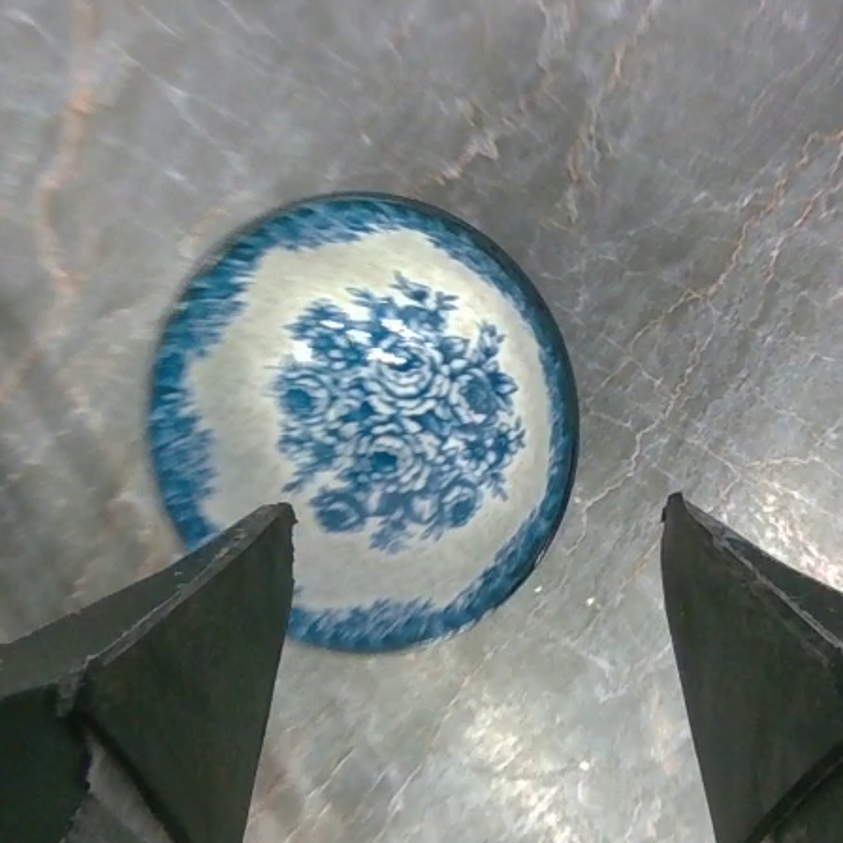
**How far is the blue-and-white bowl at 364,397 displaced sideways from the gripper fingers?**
3.6 centimeters to the left

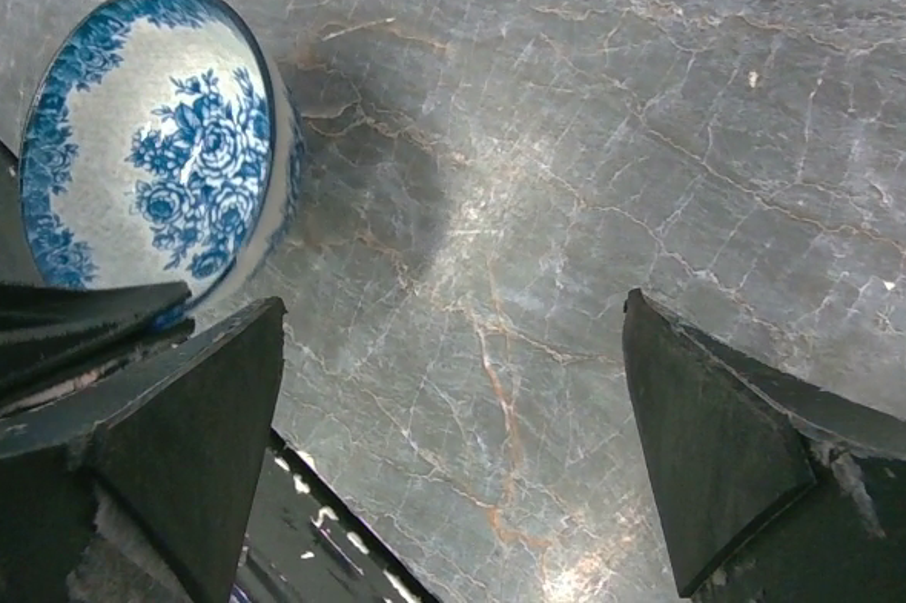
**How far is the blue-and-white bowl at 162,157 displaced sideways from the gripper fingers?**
11.8 centimeters to the left

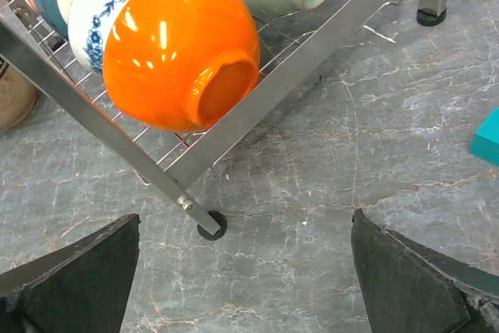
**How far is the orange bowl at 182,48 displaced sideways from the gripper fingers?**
3.7 centimeters to the left

